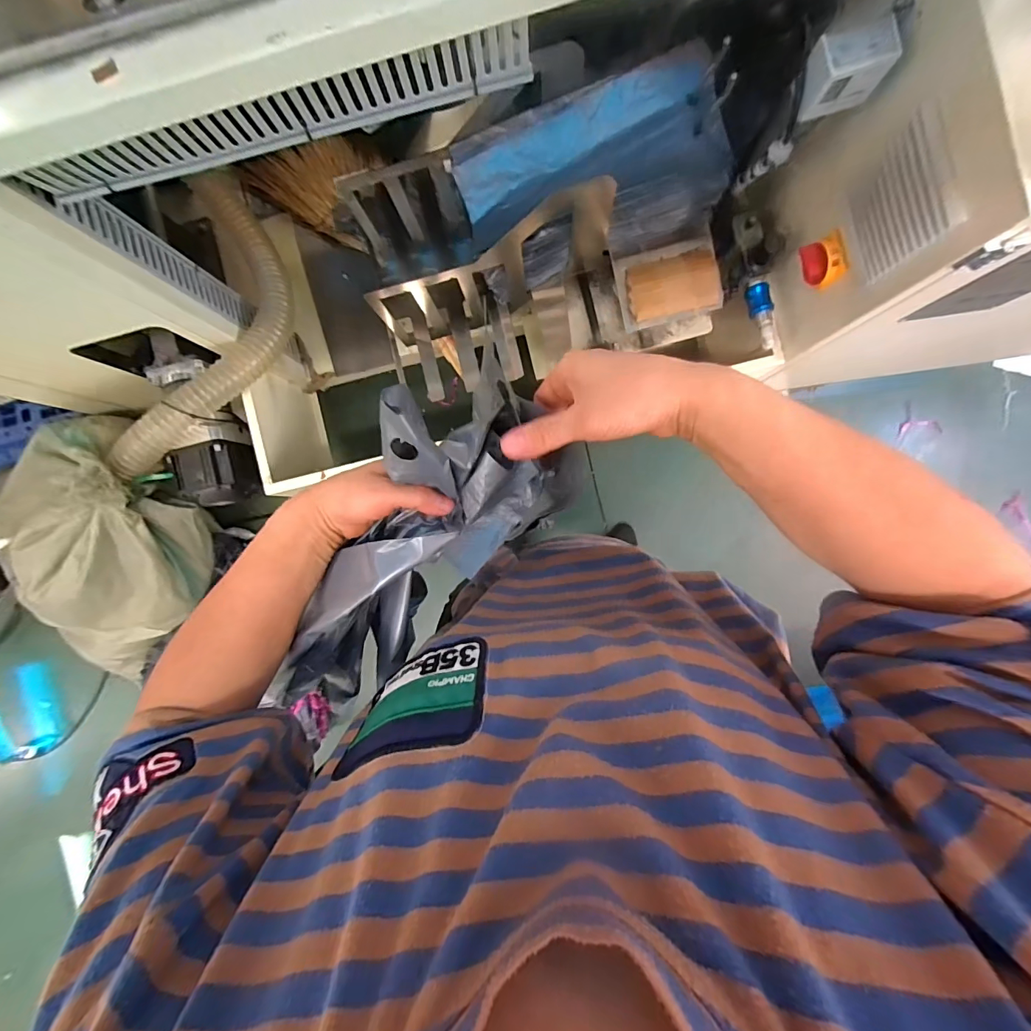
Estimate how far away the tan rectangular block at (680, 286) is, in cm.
74.2
